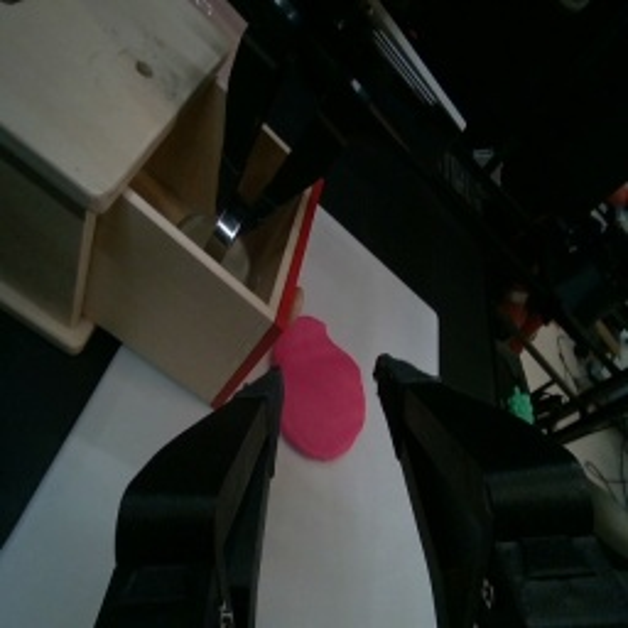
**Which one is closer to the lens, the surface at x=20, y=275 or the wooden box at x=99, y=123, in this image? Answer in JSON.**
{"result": "wooden box at x=99, y=123"}

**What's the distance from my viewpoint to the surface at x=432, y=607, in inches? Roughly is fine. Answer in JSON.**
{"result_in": 12}

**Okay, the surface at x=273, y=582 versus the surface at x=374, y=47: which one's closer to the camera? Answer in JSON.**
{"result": "surface at x=374, y=47"}

